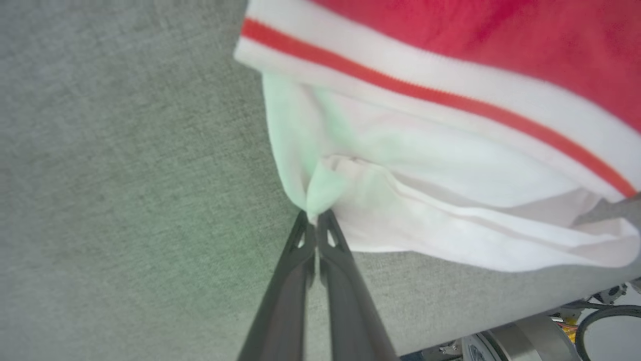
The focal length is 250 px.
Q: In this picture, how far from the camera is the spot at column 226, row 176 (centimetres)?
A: approx. 8.8 cm
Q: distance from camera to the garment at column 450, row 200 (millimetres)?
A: approx. 99 mm
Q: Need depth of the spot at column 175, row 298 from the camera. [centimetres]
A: approx. 10.9 cm
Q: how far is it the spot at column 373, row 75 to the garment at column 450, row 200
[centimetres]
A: approx. 6.0 cm
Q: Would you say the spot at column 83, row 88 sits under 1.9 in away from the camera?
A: no
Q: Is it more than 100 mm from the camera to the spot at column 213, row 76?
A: no
